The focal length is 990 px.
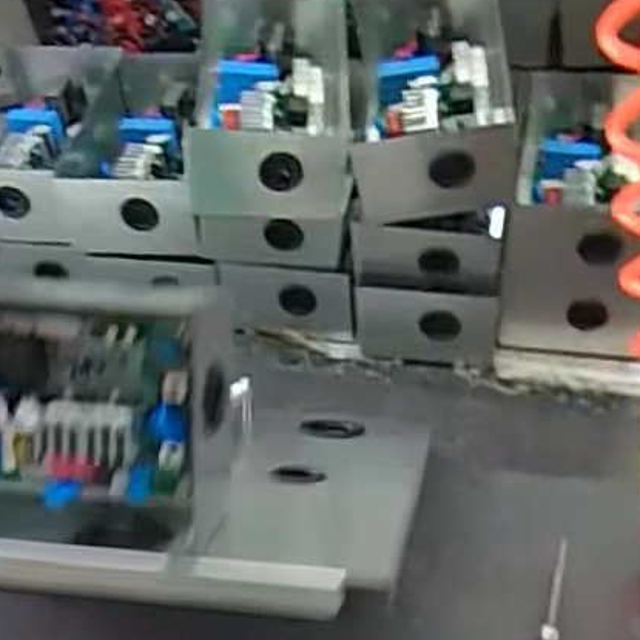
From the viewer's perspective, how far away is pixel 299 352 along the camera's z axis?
0.790 m

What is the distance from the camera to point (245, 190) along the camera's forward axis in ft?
2.284

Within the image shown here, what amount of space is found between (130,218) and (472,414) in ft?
0.971

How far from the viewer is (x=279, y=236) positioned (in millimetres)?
728

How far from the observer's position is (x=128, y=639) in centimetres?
60.6

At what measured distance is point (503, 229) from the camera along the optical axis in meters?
0.695

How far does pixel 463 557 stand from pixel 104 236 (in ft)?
1.212

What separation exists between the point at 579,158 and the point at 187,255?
12.10 inches

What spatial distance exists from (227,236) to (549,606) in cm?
34.7

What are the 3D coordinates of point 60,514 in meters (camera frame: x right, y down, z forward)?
(-0.126, 0.094, 0.474)

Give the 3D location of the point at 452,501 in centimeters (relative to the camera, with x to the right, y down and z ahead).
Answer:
(9.2, 12.7, 68.3)

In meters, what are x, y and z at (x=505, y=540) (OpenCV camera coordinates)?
(0.122, 0.146, 0.649)

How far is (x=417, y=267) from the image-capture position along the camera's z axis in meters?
0.727

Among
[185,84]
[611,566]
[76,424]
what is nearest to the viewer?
[76,424]

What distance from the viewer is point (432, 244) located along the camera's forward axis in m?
0.705

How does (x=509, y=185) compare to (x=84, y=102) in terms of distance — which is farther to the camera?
(x=84, y=102)

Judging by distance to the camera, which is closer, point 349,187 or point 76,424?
point 76,424

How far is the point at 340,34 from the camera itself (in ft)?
2.630

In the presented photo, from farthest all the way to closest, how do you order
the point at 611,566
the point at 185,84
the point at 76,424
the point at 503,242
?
the point at 185,84, the point at 503,242, the point at 611,566, the point at 76,424

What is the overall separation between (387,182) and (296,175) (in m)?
0.061

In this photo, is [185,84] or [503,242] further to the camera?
[185,84]

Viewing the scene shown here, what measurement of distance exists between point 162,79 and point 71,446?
52.0 centimetres

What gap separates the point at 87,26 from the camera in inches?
50.27
